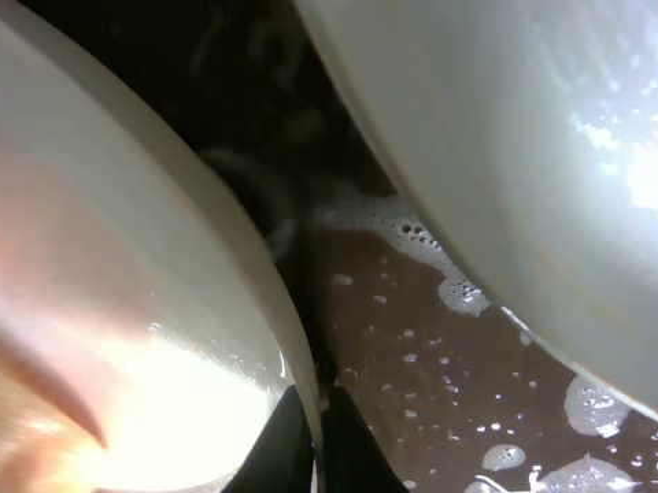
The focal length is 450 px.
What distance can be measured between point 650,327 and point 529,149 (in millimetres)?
38

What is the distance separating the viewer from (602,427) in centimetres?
8.8

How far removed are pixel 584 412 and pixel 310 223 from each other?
0.212 ft

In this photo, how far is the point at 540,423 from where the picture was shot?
9.1cm

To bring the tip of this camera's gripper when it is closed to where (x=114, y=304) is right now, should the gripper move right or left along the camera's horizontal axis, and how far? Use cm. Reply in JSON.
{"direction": "left", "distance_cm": 4.5}

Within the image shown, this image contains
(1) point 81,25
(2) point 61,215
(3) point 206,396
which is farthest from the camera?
(3) point 206,396

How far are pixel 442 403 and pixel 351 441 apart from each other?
0.107 ft

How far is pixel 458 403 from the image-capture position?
0.093m

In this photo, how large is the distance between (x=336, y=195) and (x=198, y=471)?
3.82 inches

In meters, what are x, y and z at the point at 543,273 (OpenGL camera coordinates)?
(0.034, -0.004, -0.072)

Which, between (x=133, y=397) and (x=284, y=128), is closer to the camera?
(x=284, y=128)

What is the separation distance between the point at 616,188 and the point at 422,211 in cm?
2.6

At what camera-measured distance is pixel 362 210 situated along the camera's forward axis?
0.073 meters

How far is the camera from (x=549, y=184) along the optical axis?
0.063 m

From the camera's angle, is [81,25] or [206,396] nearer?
[81,25]

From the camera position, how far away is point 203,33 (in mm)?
63

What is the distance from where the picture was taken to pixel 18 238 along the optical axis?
92mm

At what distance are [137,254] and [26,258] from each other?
0.028 m

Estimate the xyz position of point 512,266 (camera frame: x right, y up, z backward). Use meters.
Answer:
(0.030, -0.003, -0.073)

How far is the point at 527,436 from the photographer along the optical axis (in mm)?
94

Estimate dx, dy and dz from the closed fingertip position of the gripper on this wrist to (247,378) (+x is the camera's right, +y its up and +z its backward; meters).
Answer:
(-0.016, 0.004, -0.006)

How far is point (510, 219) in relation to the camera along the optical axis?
0.068 meters

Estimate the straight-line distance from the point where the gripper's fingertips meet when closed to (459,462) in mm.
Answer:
38

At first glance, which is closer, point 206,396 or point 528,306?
point 528,306

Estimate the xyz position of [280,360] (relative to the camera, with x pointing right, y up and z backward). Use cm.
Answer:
(-1.0, -2.4, -9.5)

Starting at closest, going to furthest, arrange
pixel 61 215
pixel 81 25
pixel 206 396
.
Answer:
pixel 81 25, pixel 61 215, pixel 206 396

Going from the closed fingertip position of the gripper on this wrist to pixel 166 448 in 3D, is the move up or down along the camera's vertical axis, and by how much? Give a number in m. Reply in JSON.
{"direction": "down", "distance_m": 0.022}
